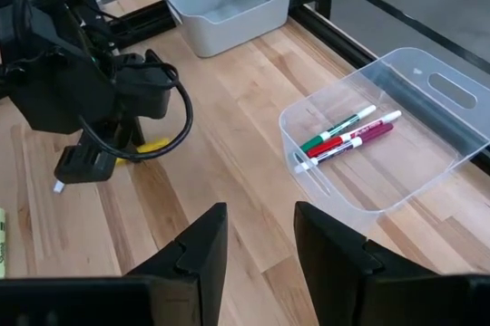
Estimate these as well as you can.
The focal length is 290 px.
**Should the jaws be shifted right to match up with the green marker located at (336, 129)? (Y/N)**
Y

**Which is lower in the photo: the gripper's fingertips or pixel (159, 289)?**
pixel (159, 289)

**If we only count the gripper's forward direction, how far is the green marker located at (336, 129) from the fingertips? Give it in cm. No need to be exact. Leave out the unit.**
26

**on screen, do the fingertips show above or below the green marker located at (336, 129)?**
below

